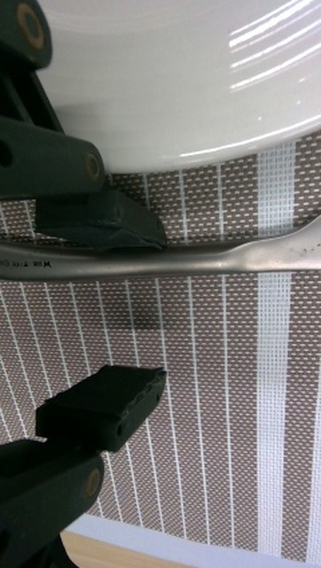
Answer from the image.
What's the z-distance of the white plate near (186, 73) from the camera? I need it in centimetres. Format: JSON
{"answer_cm": 6.1}
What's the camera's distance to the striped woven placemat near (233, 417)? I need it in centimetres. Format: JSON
{"answer_cm": 12.6}
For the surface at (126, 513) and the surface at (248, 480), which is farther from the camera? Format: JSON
{"answer": "surface at (126, 513)"}
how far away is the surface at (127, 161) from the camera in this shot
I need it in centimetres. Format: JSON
{"answer_cm": 6.7}
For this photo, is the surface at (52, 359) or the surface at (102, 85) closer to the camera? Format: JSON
{"answer": "surface at (102, 85)"}
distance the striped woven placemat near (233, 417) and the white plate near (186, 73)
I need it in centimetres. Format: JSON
{"answer_cm": 12.4}
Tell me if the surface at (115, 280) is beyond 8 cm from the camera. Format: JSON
{"answer": true}
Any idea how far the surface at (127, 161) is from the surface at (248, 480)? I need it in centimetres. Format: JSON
{"answer_cm": 14.7}
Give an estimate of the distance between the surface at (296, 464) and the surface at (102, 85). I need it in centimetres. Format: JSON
{"answer_cm": 15.6}
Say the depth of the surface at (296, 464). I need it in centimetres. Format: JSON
{"answer_cm": 12.6}
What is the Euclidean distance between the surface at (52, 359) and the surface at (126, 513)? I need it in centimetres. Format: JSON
{"answer_cm": 10.5}
